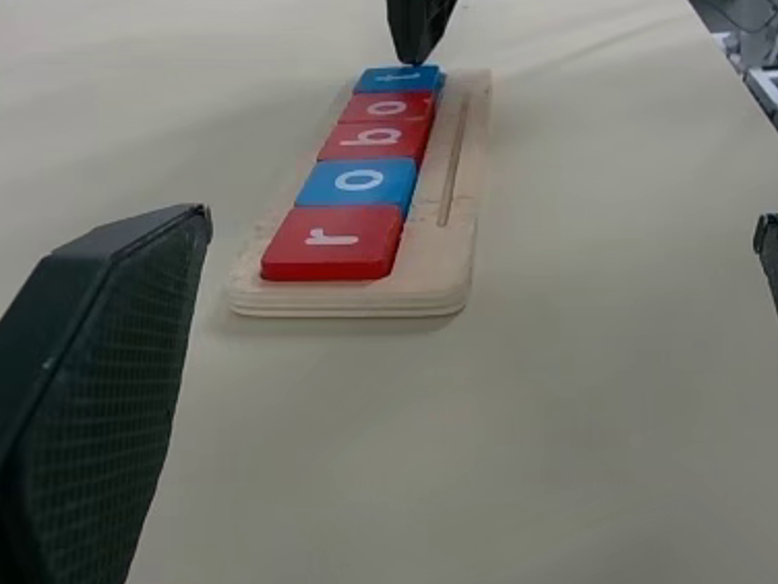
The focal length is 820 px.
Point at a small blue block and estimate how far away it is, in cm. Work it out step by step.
Position in the image: (338, 183)
Opposite edges: (308, 178), (412, 186)
Apparent size = sqrt((412 - 308)^2 + (186 - 178)^2) = 104 px
True size ≈ 3.2 cm
Distance = focal length * true size / apparent size = 820 * 3.2 / 104 = 25.2 cm
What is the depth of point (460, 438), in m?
0.153
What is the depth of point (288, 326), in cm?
19.2
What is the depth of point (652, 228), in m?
0.219
